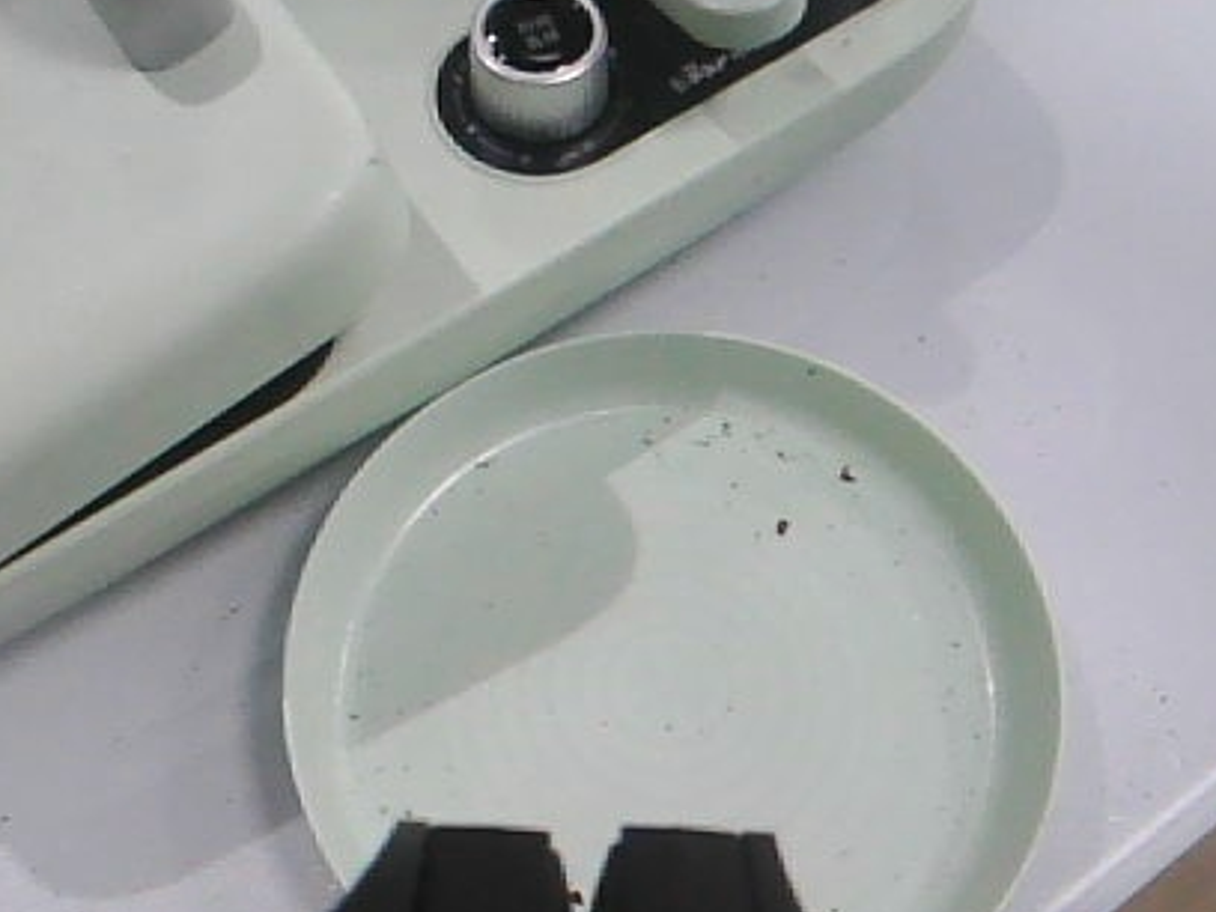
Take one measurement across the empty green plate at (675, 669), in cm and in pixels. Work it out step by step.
True size ≈ 18.3 cm
Edges: (311, 553), (1059, 742)
Size in pixels = √((1059 − 311)² + (742 − 553)²) = 772 px
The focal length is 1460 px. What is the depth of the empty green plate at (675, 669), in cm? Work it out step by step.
Distance from the camera = focal length × true size / size in pixels = 1460 × 18.3 / 772 = 34.6 cm
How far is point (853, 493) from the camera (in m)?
0.38
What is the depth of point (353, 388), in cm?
33.5
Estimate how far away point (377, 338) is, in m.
0.33
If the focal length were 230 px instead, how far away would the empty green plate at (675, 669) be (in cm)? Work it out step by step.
Distance from the camera = focal length × true size / size in pixels = 230 × 18.3 / 772 = 5.5 cm
